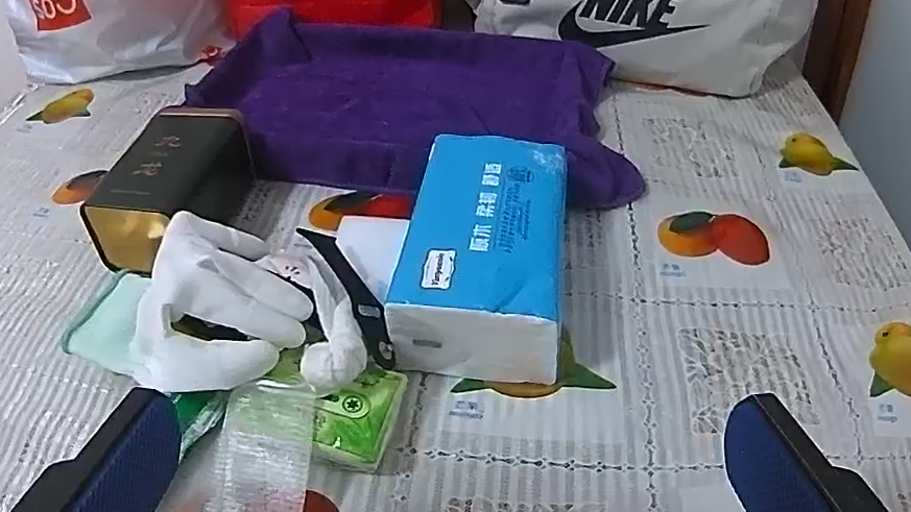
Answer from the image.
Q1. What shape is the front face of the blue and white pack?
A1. Rectangular

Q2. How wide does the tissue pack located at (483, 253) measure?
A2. 8.8 cm

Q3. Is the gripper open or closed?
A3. The gripper is open, with its two fingers wide apart.

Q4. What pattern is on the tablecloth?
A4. The tablecloth has printed fruit and lace-like patterned squares.

